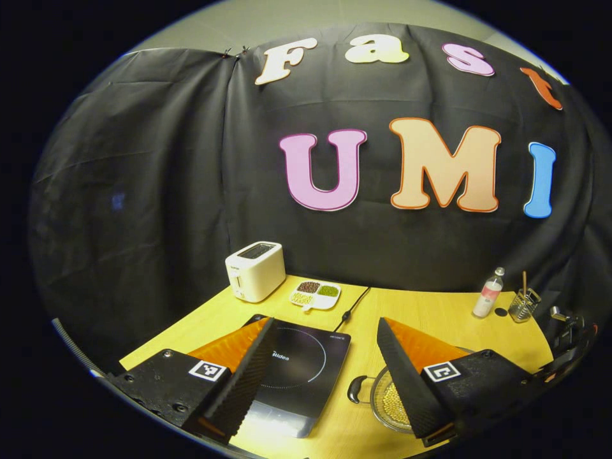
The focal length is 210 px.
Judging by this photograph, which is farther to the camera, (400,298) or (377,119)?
(400,298)

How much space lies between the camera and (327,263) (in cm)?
70.9

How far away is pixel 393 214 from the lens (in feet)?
1.82

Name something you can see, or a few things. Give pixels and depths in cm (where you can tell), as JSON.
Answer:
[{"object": "white divided dish", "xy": [315, 294], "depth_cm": 63.3}, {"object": "wire holder", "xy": [522, 306]}, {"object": "white toaster", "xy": [255, 270], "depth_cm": 58.5}, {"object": "small clear bottle", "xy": [490, 294]}]

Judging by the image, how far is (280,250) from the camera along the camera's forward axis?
0.71 meters

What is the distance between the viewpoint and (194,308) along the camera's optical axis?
0.76 m

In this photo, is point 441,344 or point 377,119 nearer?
point 441,344

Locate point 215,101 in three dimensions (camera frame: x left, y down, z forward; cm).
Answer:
(42.3, -63.9, 66.1)

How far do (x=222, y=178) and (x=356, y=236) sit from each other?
1.973 feet

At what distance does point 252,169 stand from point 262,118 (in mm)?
227

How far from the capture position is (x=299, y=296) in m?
0.63

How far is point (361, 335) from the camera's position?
0.45 m

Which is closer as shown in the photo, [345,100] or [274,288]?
[345,100]

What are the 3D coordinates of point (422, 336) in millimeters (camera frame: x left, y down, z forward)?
(-74, 80, 99)

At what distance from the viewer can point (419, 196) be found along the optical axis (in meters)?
0.49

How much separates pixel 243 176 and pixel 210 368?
778mm

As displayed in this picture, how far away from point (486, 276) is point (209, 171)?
3.728 ft

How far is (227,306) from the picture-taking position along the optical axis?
23.31 inches
